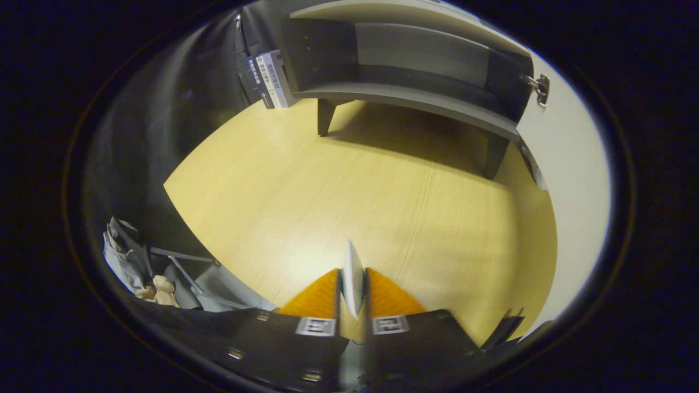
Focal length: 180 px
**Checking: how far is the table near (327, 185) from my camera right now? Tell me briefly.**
25.9 cm.

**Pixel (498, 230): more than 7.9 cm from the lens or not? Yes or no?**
yes

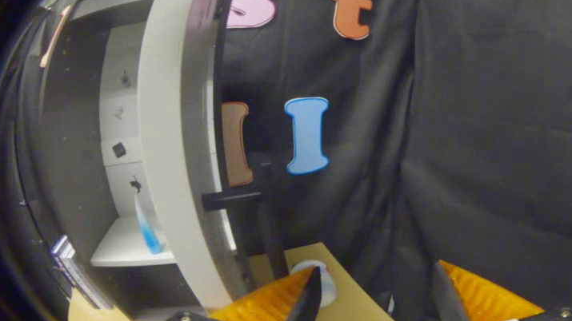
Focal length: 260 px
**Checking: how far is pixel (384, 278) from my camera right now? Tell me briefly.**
129.4 cm.

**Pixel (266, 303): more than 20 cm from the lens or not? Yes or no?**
no

